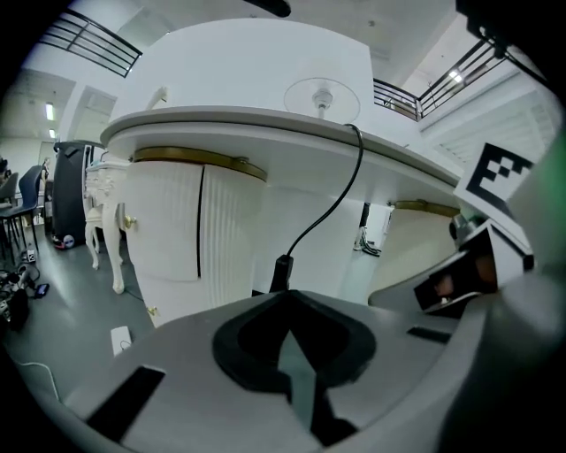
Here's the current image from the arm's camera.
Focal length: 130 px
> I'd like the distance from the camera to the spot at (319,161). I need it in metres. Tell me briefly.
In camera coordinates, the spot at (319,161) has a depth of 0.187m.
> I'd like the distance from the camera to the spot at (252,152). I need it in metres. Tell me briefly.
In camera coordinates, the spot at (252,152) has a depth of 0.198m.
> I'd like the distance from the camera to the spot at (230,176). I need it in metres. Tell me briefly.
In camera coordinates, the spot at (230,176) has a depth of 0.241m.
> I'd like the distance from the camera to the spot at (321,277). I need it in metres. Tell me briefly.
In camera coordinates, the spot at (321,277) has a depth of 0.716m.
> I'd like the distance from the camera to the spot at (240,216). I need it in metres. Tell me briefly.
In camera coordinates, the spot at (240,216) has a depth of 0.284m.
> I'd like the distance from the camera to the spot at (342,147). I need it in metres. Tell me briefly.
In camera coordinates, the spot at (342,147) has a depth of 0.140m.
